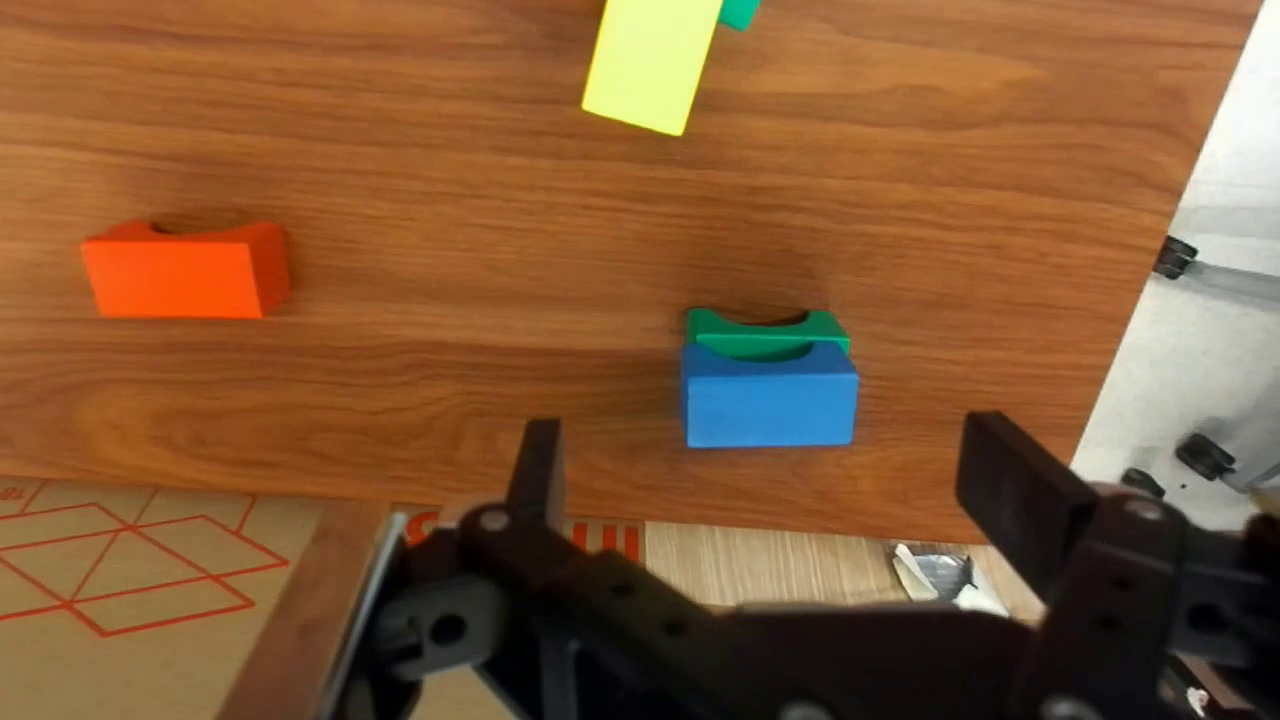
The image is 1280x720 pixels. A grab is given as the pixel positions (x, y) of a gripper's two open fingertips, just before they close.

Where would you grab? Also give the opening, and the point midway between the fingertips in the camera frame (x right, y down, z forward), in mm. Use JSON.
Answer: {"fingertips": [[767, 450], [769, 295]], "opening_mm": 73, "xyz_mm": [52, 6, 303]}

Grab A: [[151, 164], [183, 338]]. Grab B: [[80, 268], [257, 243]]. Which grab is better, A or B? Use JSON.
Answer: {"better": "A", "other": "finger_hits_object"}

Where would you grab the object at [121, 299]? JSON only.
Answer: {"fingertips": [[145, 159], [210, 341]]}

